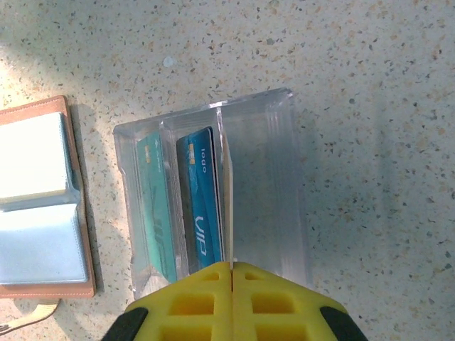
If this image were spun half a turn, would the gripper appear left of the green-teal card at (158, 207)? yes
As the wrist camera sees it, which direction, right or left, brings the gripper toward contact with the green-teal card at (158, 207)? left
